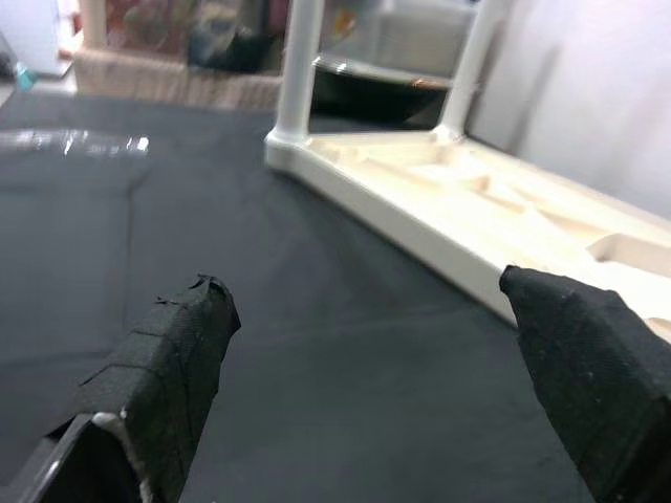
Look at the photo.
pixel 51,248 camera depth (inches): 12.0
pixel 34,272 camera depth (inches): 11.0
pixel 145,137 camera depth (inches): 21.1
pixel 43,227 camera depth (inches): 12.9
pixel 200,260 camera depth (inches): 12.9
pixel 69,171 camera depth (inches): 16.4
